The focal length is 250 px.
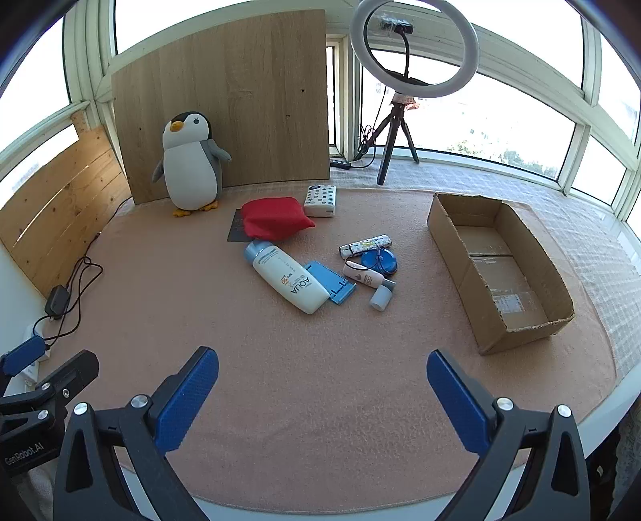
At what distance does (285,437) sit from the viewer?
210 millimetres

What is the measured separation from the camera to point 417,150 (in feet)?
2.001

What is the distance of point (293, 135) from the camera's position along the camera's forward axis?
17.76 inches

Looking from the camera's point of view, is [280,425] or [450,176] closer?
[280,425]

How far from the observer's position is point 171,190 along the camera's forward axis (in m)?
0.399

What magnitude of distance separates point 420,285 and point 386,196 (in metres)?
0.228

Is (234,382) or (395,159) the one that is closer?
(234,382)

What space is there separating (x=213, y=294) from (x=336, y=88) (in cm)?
52.6

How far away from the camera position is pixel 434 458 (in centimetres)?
18.4

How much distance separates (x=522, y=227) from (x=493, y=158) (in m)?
0.463

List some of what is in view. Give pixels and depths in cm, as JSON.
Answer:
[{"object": "blue holder", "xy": [331, 287], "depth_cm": 32.4}, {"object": "pink mat", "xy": [321, 341], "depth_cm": 27.9}, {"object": "small pink tube", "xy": [365, 275], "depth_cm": 32.4}, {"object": "plush penguin", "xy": [192, 164], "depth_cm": 38.6}, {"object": "tripod", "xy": [396, 115], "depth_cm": 43.8}, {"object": "empty cardboard box", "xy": [517, 321], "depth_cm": 27.0}]

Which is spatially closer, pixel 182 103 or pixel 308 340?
pixel 308 340

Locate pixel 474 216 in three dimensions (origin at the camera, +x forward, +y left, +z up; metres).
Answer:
(0.389, -0.282, 0.117)

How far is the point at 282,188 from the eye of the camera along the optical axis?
1.641ft

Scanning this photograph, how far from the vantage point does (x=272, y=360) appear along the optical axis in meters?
0.265

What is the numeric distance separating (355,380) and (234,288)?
0.202 metres

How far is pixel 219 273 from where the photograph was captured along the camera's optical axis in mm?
351

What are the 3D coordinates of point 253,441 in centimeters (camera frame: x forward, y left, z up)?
(20.7, 7.0, -16.3)
